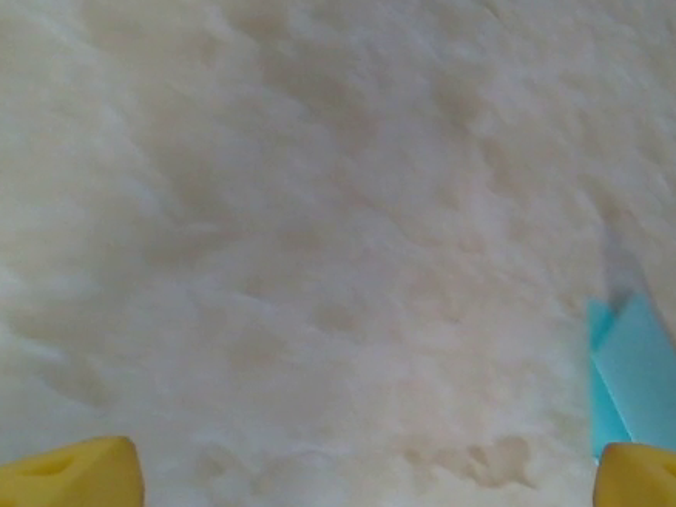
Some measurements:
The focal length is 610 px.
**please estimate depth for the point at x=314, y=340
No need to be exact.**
29 cm

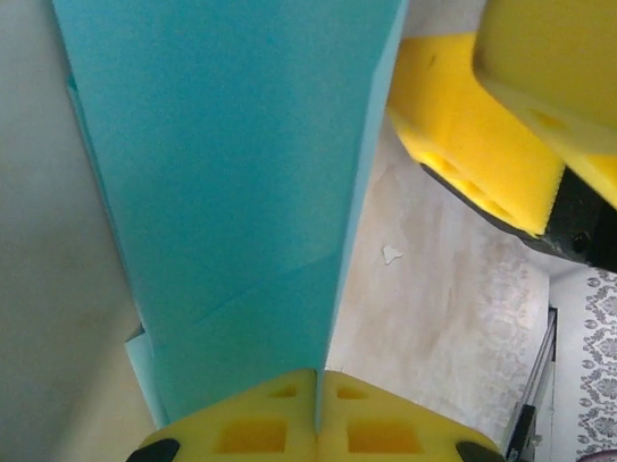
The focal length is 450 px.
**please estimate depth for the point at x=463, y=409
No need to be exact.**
25 cm

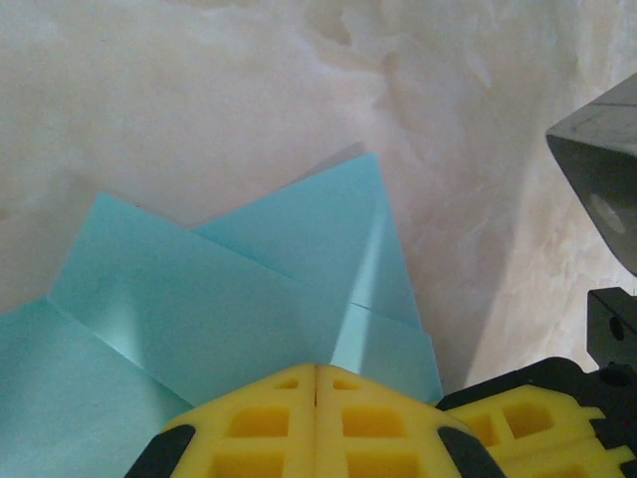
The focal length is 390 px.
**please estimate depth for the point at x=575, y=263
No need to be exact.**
19 cm

